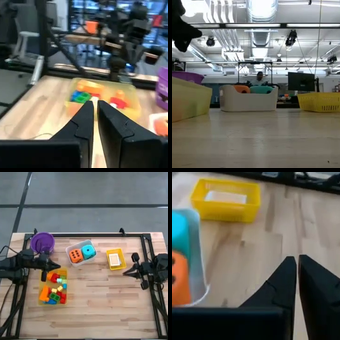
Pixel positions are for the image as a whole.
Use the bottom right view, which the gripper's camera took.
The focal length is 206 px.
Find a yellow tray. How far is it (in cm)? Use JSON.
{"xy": [224, 210], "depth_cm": 45.6}
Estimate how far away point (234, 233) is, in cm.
45.1
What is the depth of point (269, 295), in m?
0.064
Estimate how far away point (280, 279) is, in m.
0.077
